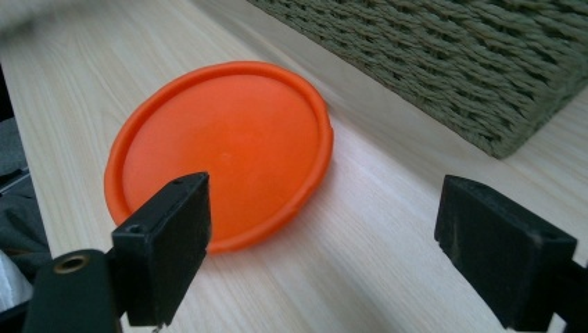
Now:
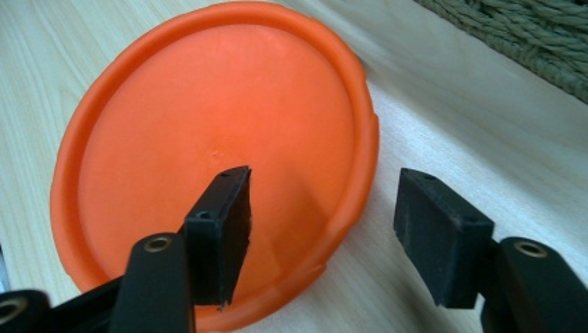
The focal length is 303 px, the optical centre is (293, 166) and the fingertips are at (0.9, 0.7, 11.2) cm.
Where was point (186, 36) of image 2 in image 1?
[208, 80]
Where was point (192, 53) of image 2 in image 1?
[211, 91]
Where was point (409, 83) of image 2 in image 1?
[355, 116]
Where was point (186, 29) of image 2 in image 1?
[209, 75]
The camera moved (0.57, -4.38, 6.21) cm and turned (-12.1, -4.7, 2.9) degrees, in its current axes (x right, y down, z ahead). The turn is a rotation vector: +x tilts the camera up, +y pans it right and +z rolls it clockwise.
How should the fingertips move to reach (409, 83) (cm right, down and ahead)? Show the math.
In image 1: (355, 116)
Lens distortion: small
Corrected for the turn = (355, 116) rotated by (12.1, 4.7, -2.9) degrees = (382, 41)
Shift in y = 41 - 83 = -42 px
Pixels from centre = 41 - 166 = -125 px
Depth = (focal length * move down - pixels from centre * move ahead) / shift = (303 * (-4.38) - (-125) * 6.21) / (-42) = (-1327.14 - (-776.25)) / (-42) = -550.89 / (-42) = 13.1 cm
Right of the camera = (x - centre x) * depth / focal length = (409 - 293) * 13.1 / 303 = 5.0 cm
Down from the camera = (y - centre y) * depth / focal length = (83 - 166) * 13.1 / 303 = -3.6 cm
From the fingertips = (right, down, depth) - fingertips = (5.0, -3.6, 13.1) - (0.9, 0.7, 11.2) = (4.1, -4.3, 1.9) cm
Is that point where the fingertips would close? no
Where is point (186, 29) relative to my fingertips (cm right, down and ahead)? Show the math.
In image 1: (209, 75)
Lens distortion: small
Corrected for the turn = (209, 75) rotated by (12.1, 4.7, -2.9) degrees = (223, 6)
Shift in x = 223 - 186 = 37 px
Pixels from centre = 223 - 293 = -70 px
Depth = (focal length * move right - pixels from centre * move ahead) / shift = (303 * 0.57 - (-70) * 6.21) / 37 = (172.71 - (-434.7)) / 37 = 607.41 / 37 = 16.4 cm
Right of the camera = (x - centre x) * depth / focal length = (186 - 293) * 16.4 / 303 = -5.8 cm
Down from the camera = (y - centre y) * depth / focal length = (29 - 166) * 16.4 / 303 = -7.4 cm
From the fingertips = (right, down, depth) - fingertips = (-5.8, -7.4, 16.4) - (0.9, 0.7, 11.2) = (-6.7, -8.1, 5.2) cm
Is that point where the fingertips would close? no
